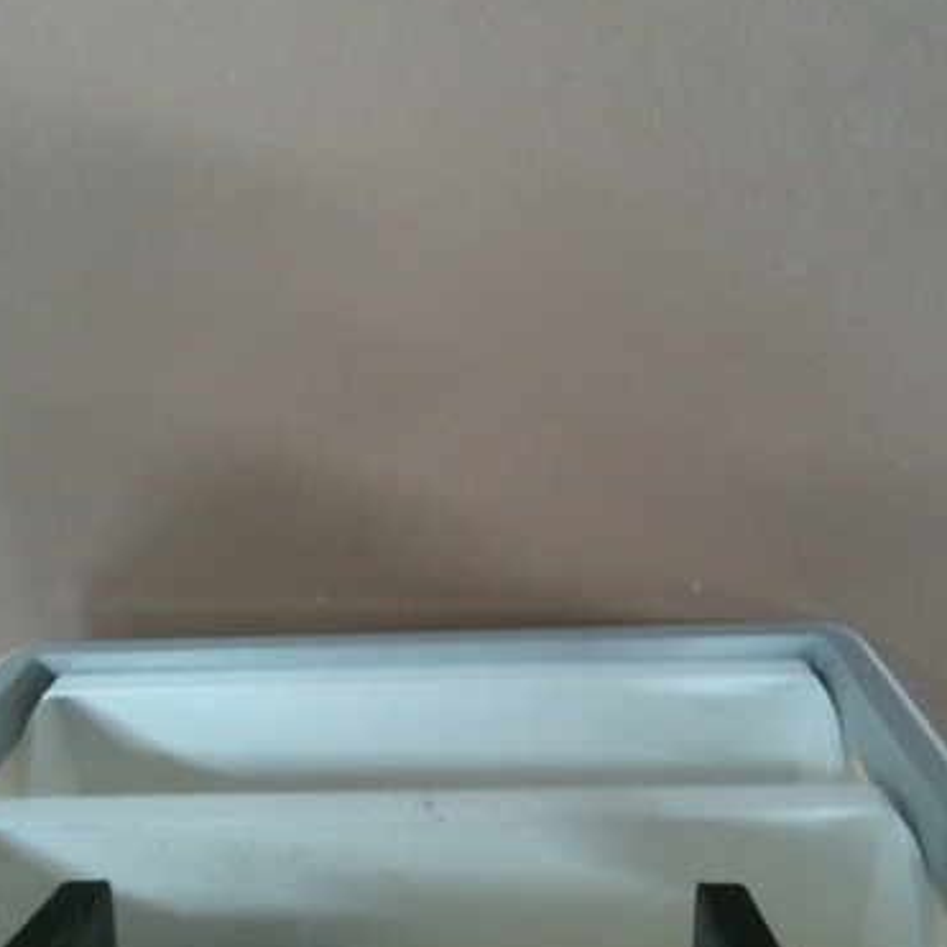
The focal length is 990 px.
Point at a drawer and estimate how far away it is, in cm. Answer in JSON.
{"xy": [435, 723], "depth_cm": 32.4}
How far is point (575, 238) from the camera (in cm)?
28.5
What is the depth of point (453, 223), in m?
0.285
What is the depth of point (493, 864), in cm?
26.2
